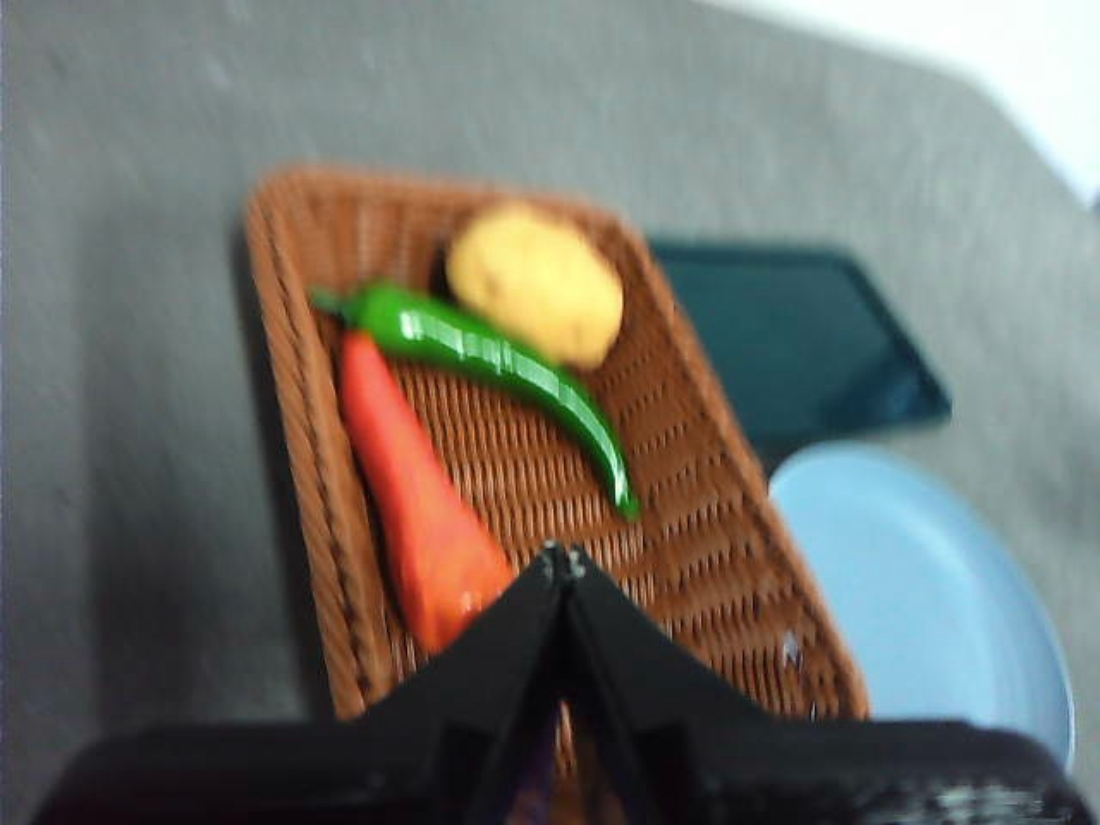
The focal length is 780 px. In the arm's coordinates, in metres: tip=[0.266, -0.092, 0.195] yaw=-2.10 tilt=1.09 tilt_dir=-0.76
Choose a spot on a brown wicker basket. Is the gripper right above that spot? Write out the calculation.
Brown wicker basket: at (708, 559)
Where the gripper would land: (346, 811)
Gap right in the picture: about 0.131 m
Gap up in the picture: about 0.101 m
Picture right, in the arm's axes = (cos(yaw), sin(yaw)) = (cos(-2.10), sin(-2.10)) = (-0.505, -0.863)
Picture up, in the arm's axes = (-sin(yaw), cos(yaw)) = (0.863, -0.505)
Move = gap right * picture right + gap up * picture up = 0.131 * (-0.505, -0.863) + 0.101 * (0.863, -0.505) = (0.021, -0.164) m
New position = tip + move = (0.266, -0.092) + (0.021, -0.164) = (0.287, -0.256) m
Length of the move = sqrt(0.021^2 + (-0.164)^2) = 0.165 m
Lined up (within 0.02 m)? 0.165 >= 0.02, so no
